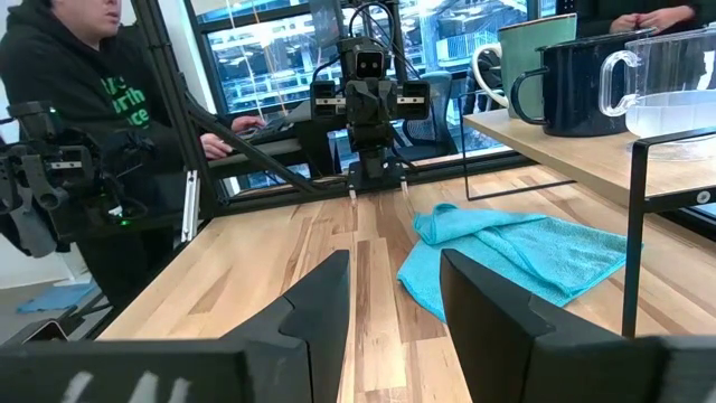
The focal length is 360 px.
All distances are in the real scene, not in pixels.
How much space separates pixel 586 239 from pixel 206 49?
3585mm

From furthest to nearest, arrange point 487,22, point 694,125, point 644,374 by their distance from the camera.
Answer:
1. point 487,22
2. point 694,125
3. point 644,374

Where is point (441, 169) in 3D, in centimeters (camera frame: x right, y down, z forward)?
(16.8, -7.2, 80.1)

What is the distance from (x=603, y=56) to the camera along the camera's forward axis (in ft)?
1.05

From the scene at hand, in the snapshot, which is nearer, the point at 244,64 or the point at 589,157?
the point at 589,157

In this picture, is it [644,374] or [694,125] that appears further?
[694,125]

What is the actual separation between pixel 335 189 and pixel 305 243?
215 millimetres

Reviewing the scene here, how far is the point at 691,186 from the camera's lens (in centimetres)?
22.2

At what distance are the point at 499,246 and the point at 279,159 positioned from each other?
77.1 cm

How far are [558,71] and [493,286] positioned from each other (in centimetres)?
34.2

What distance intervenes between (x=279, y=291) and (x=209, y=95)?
10.751ft

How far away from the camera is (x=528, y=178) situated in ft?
2.31

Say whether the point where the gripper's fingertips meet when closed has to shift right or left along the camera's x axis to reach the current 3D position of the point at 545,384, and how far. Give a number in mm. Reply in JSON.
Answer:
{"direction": "right", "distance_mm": 18}

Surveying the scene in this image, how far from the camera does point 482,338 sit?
0.252 ft

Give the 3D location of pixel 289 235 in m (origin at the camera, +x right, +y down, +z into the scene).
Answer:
(-0.132, 0.058, 0.629)

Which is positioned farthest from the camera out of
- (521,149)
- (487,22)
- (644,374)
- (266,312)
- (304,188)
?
(487,22)

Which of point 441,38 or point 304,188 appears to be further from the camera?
point 441,38

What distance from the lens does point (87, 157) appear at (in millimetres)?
724

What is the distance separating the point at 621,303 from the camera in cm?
34.5

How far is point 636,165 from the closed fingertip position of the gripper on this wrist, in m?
0.19

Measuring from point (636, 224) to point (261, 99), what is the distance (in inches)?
140.06

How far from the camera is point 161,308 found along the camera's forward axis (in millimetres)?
471

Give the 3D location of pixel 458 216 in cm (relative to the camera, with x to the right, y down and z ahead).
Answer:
(13.6, 2.1, 53.0)

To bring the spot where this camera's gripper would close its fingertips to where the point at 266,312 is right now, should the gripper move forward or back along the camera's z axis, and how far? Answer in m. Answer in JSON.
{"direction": "back", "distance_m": 0.043}

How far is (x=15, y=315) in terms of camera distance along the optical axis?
2014 millimetres

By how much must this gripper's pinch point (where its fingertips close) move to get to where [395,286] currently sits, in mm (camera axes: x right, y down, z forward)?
(26, 82, 327)

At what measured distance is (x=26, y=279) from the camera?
2.33 m
